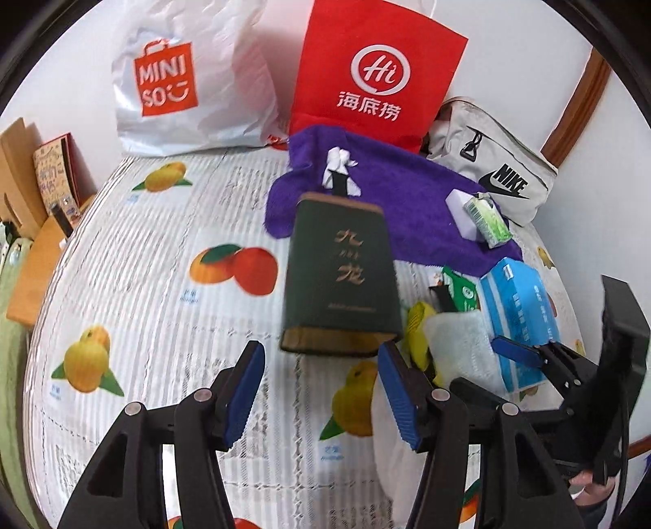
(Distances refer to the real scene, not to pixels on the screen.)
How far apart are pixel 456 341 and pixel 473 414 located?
0.14 metres

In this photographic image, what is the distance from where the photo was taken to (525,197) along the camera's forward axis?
0.37 m

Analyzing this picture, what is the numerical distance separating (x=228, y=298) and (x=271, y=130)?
282 millimetres

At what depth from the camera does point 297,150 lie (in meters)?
0.29

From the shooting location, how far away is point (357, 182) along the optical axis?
0.32 m

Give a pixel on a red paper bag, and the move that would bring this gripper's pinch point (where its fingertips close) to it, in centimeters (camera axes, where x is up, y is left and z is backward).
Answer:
[374, 73], offset (33.2, -7.6, -12.7)

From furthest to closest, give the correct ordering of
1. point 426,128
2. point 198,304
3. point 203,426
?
point 426,128 → point 198,304 → point 203,426

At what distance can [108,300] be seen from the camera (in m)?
0.17

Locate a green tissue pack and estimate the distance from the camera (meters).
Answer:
[486, 220], 0.279 meters

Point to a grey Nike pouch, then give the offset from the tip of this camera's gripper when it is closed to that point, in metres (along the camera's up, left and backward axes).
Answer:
[496,171], offset (0.246, -0.333, -0.222)

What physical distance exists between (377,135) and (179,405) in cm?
42.3

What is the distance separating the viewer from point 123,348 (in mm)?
156

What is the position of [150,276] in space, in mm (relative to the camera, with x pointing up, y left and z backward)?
(6, 160, -195)

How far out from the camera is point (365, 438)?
166mm

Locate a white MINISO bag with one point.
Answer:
[183, 81]

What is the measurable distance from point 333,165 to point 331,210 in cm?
15.7

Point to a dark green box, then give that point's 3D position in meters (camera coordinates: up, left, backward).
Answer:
[341,277], at (0.004, -0.014, -0.164)

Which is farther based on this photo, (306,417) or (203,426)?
(306,417)

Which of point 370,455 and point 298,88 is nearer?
point 370,455

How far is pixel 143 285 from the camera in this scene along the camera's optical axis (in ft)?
0.62

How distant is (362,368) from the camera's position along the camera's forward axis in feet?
0.65

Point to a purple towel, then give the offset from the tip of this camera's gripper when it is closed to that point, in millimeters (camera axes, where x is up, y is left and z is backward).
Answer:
(407, 200), offset (155, -125, -203)

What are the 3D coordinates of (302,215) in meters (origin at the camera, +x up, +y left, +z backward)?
(0.051, 0.014, -0.187)
